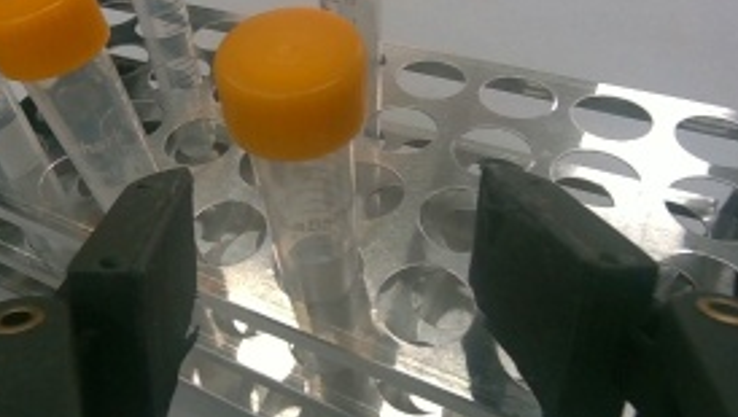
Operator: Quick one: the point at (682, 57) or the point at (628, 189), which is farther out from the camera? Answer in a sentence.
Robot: My answer is the point at (682, 57).
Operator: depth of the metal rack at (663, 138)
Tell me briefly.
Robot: Looks like 14.8 centimetres.
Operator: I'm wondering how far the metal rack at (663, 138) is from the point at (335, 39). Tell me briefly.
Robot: Looks like 10.1 centimetres.
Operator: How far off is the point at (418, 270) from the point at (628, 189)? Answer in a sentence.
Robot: The distance is about 5.2 centimetres.
